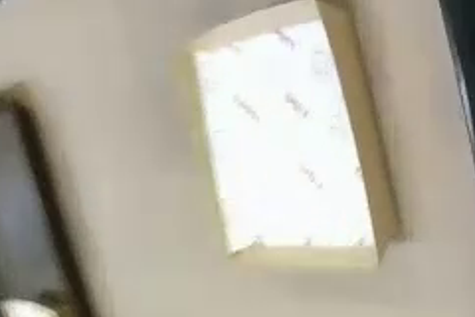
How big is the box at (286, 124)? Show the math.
Real size ≈ 15.3 cm
Endpoints: (259, 10), (322, 268)
Size in the image = √((322 − 259)² + (268 − 10)²) = 266 px
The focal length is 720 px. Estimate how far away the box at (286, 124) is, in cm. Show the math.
Depth = focal length × real size / size in the image = 720 × 15.3 / 266 = 41.4 cm
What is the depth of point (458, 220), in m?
0.360
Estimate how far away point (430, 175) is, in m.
0.361
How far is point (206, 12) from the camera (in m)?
0.432
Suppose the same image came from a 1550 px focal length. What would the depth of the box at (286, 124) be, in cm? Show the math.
Depth = focal length × real size / size in the image = 1550 × 15.3 / 266 = 89.2 cm
